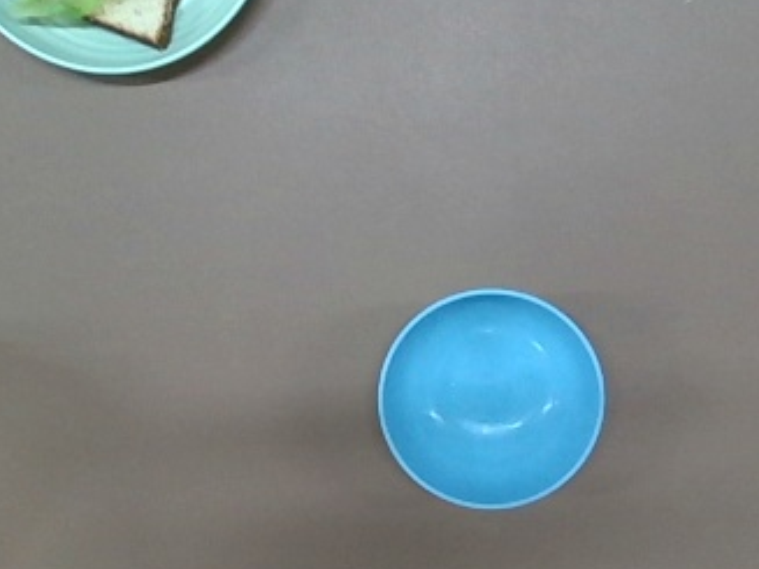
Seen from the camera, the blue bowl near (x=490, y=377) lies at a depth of 57.0 cm.
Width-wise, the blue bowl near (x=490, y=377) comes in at 13.6 cm.
